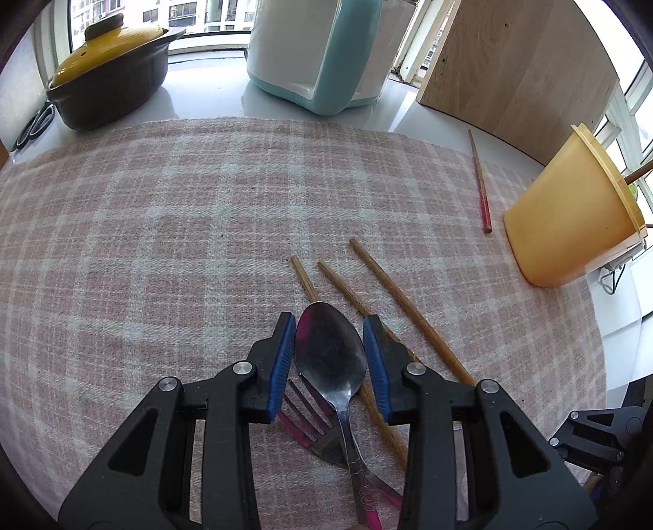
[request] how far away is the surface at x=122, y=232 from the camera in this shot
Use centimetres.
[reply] About 12.1 cm
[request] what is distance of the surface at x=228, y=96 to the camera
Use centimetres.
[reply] About 21.2 cm
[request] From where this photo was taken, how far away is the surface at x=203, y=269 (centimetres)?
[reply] About 12.7 cm
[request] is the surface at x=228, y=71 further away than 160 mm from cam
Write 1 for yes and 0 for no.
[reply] 1
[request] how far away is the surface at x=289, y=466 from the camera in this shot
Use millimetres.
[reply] About 91 mm
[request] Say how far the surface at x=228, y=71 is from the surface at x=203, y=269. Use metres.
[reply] About 0.281 m
